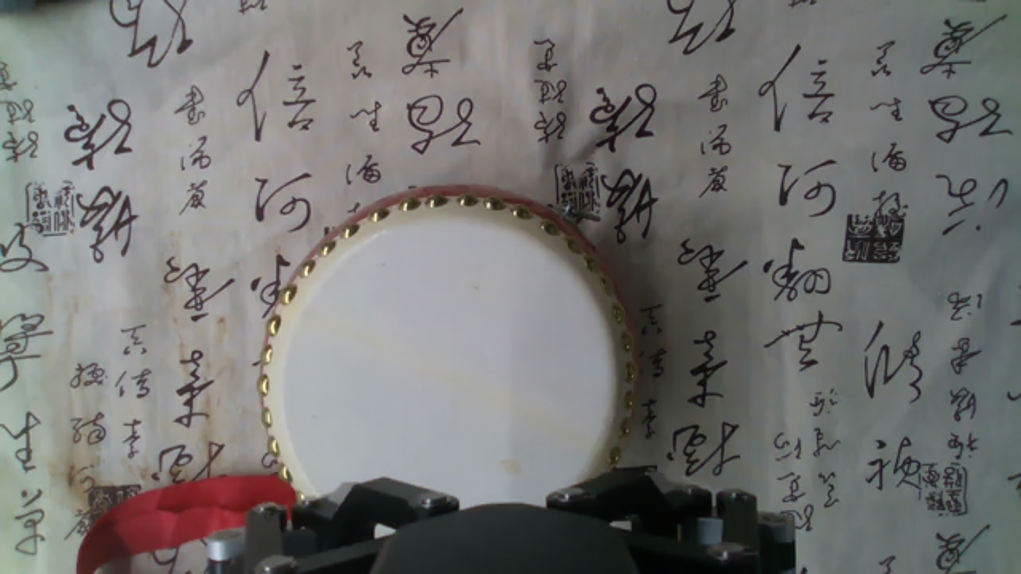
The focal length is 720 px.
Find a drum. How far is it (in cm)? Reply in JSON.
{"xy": [449, 373], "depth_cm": 30.2}
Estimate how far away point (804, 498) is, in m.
0.42
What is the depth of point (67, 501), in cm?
41.2
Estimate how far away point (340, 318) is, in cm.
30.2
